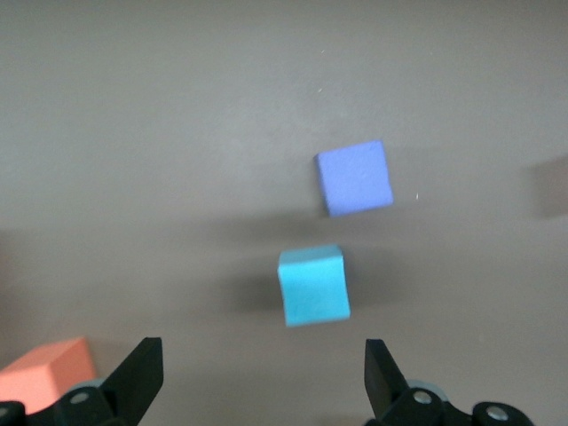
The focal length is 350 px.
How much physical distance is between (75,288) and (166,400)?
0.169 m

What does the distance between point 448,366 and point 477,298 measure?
0.283ft

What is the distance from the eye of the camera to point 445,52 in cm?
35.3

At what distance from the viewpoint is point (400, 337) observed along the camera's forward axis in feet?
1.277

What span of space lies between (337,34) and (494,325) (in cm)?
36.2

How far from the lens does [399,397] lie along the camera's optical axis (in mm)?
108

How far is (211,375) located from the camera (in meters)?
0.400

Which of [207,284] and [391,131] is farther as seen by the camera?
[207,284]

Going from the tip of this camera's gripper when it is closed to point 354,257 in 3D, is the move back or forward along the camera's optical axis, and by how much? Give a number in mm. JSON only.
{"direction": "forward", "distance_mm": 216}

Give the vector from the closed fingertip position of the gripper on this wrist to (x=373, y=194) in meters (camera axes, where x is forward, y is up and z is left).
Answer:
(0.146, 0.082, -0.088)

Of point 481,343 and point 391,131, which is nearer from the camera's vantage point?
point 391,131

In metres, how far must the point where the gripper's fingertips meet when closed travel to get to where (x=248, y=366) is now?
0.261

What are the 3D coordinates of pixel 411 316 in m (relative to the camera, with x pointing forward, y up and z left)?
(0.386, -0.112, -0.140)

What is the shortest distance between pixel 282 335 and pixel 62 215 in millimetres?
283

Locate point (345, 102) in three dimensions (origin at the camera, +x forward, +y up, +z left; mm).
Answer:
(361, 120, -62)

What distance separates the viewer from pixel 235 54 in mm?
358

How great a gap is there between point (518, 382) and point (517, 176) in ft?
0.776

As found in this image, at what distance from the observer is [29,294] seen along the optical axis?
39.4 cm

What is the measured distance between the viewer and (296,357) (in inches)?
15.56

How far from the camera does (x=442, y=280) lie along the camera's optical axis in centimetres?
38.0

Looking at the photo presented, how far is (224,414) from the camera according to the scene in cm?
40.5

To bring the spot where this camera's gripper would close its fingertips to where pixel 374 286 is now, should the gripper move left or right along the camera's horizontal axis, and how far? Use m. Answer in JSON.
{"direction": "right", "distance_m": 0.108}

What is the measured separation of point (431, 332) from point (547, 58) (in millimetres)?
314

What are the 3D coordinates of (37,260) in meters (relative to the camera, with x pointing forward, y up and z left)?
(0.389, -0.050, 0.285)
